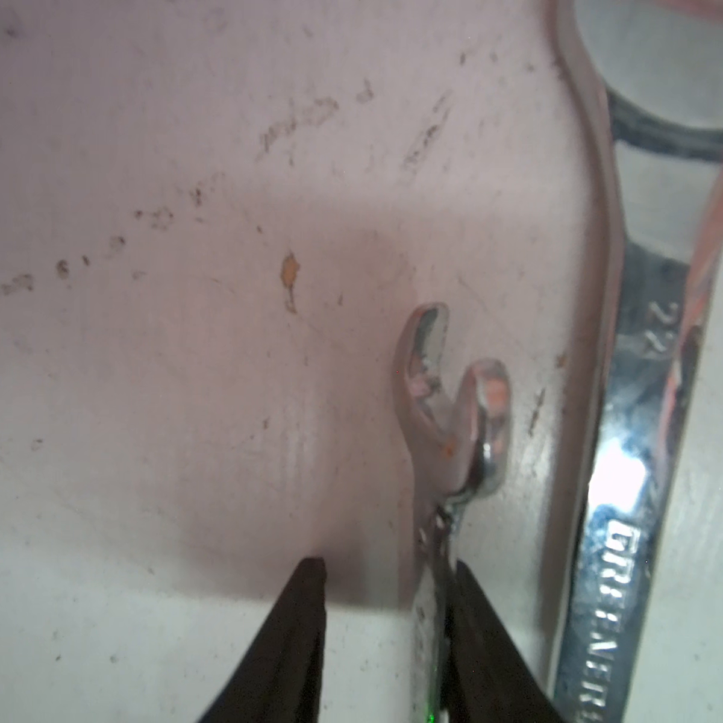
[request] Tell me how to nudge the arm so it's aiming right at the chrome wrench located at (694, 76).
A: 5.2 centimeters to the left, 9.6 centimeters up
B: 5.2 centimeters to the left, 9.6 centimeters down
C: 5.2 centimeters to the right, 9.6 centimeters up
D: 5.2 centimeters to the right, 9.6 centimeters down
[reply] C
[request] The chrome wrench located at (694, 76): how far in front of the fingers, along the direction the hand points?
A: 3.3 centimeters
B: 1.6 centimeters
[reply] B
